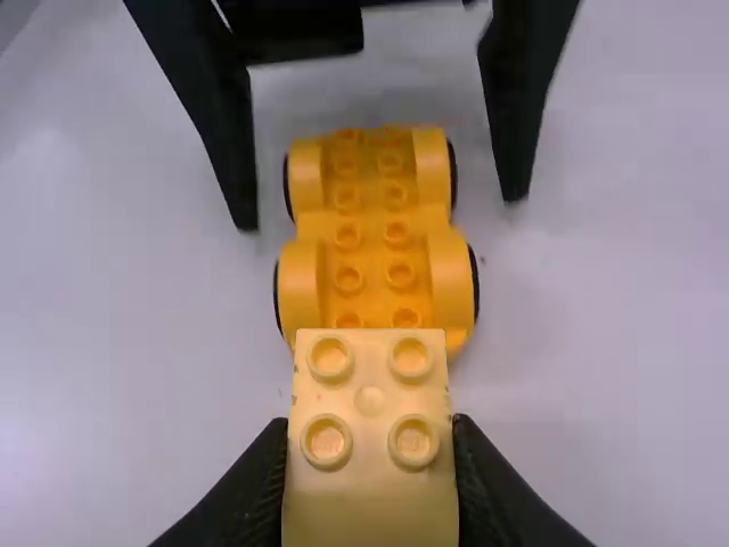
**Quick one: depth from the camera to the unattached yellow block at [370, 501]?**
approx. 8.1 cm

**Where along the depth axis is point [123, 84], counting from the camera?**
approx. 24.2 cm

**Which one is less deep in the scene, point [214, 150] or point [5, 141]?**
point [214, 150]

